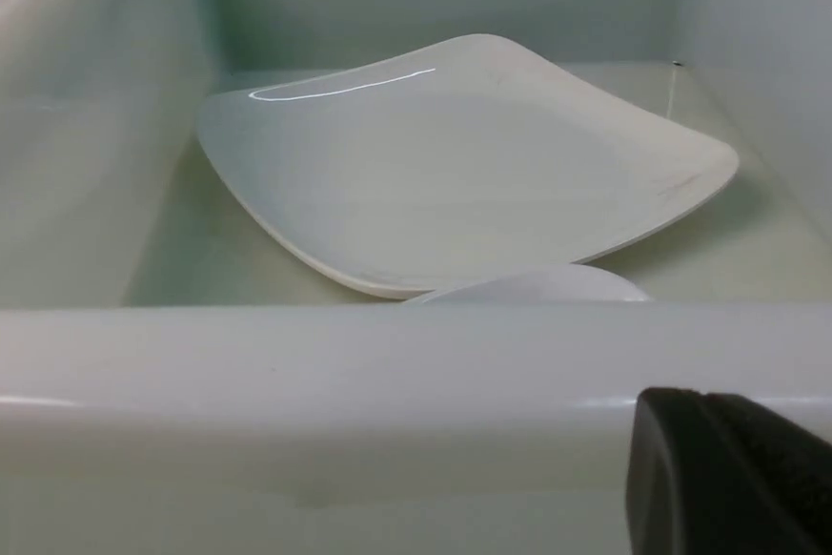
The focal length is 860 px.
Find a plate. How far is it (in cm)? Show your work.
Location: (461, 163)
Edges: (245, 207), (663, 119)
Apparent span = √((663 - 245)² + (207 - 119)²) = 427 px
Real span ≈ 24.0 cm
Distance from the camera = focal length · real span / apparent span = 860 · 24.0 / 427 = 48.3 cm
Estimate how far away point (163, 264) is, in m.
0.418
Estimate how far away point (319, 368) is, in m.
0.148
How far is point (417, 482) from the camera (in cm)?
14.3
